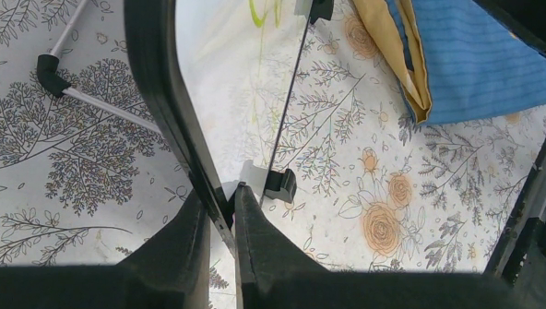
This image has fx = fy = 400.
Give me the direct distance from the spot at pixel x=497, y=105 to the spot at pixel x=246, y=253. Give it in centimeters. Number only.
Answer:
44.0
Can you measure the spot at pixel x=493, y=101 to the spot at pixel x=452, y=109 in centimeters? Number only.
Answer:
8.5
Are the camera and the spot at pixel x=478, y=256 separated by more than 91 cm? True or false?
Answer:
False.
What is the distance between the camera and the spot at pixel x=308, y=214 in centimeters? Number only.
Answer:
28.9
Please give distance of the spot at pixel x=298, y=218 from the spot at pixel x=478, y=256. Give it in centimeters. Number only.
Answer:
19.9
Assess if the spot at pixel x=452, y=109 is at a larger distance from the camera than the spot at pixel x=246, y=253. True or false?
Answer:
True.
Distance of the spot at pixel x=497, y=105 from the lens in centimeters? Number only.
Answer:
44.5
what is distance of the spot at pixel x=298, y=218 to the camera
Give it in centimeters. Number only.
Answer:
28.3
